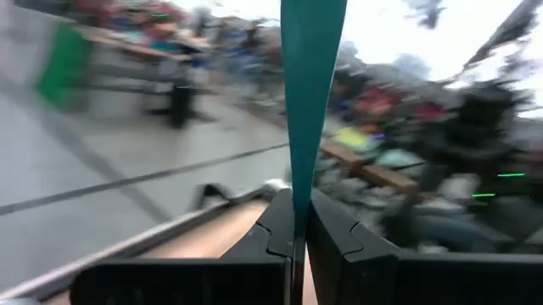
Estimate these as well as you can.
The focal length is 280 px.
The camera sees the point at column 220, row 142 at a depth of 3.78 m.
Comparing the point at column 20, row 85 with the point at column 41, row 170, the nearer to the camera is the point at column 41, row 170.
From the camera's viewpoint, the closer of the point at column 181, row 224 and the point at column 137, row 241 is the point at column 137, row 241.
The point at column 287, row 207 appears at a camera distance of 0.09 m.
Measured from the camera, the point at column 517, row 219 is 1.43 m away.
